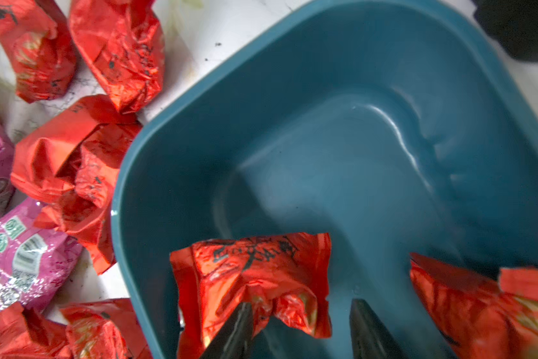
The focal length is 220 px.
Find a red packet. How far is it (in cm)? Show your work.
Position in the image: (257, 277)
Endpoints: (181, 309), (326, 297)
Span in pixels = √((326 - 181)² + (309 - 297)²) = 145 px
True span ≈ 7.2 cm
Distance from the camera = focal length · true span / span in pixels = 220 · 7.2 / 145 = 10.9 cm
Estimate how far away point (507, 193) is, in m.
0.084
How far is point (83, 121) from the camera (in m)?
0.149
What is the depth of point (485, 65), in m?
0.069
